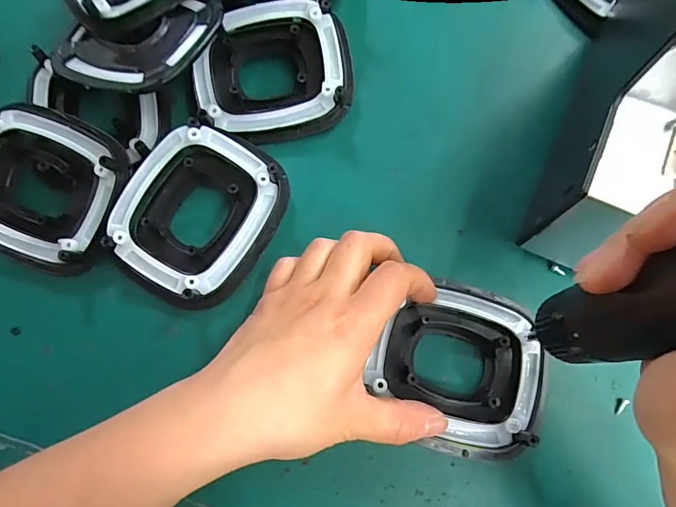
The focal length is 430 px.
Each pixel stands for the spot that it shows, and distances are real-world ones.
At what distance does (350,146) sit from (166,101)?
130mm

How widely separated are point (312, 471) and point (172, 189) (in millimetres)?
192

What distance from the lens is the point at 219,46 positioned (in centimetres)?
29.3

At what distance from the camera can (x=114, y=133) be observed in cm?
27.8

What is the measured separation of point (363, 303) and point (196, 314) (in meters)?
0.11

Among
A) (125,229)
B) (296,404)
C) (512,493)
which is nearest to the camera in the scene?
(296,404)

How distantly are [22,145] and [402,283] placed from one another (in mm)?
252

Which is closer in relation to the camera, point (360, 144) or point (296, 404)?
point (296, 404)

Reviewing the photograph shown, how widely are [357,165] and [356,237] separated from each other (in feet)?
0.26

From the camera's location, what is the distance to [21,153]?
27.4 centimetres

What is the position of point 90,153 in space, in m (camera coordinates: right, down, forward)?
(-0.151, -0.061, 0.263)

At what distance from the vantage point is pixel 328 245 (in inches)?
9.36

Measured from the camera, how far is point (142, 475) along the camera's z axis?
0.570ft

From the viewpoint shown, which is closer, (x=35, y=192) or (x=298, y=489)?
(x=298, y=489)

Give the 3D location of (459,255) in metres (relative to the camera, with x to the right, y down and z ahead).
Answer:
(0.076, 0.002, 0.274)

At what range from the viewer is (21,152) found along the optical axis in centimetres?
27.4

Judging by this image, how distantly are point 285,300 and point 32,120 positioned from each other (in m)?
0.20

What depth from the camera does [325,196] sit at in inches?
11.22

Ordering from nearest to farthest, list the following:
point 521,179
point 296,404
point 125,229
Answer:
point 296,404, point 125,229, point 521,179

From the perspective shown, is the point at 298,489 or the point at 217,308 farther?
the point at 217,308

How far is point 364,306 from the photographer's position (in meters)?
0.21

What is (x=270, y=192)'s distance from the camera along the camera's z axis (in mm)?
272

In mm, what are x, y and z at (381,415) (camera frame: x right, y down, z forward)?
(21, 81, 212)
